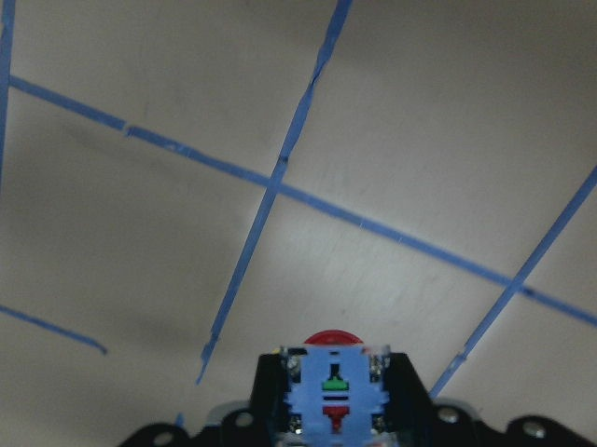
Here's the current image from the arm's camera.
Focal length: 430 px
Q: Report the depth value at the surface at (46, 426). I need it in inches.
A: 20.8 in
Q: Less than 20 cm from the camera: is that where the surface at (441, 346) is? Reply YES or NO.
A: NO
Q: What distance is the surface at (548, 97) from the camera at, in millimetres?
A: 330 mm
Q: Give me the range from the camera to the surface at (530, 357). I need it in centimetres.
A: 43.4 cm
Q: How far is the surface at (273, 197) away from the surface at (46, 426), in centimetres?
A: 42.7 cm
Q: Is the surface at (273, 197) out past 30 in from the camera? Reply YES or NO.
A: NO
